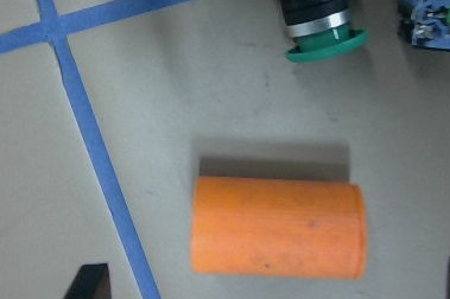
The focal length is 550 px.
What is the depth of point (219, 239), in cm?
25.2
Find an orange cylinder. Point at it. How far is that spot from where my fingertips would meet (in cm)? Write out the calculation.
Where the fingertips would meet: pixel (273, 273), depth ≈ 16.0 cm
Orange cylinder: pixel (292, 228), depth ≈ 25.0 cm
Ahead = object depth − fingertip depth = 25.0 − 16.0 = 9.0 cm
Right of the fingertips ≈ 1.5 cm
Down from the fingertips ≈ 1.2 cm
Distance = √(ahead² + right² + down²) = √(9.0² + 1.5² + 1.2²) = 9.2 cm
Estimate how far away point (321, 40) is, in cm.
24.2
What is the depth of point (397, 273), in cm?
30.0
